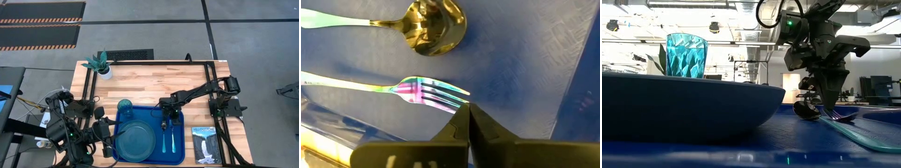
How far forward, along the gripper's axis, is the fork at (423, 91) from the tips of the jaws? about 2.5 cm
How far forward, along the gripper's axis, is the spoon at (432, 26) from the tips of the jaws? about 1.9 cm
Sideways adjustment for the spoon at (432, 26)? 2.4 cm to the left
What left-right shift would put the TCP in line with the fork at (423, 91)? 3.5 cm to the left
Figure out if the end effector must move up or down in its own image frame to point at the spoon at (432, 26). up
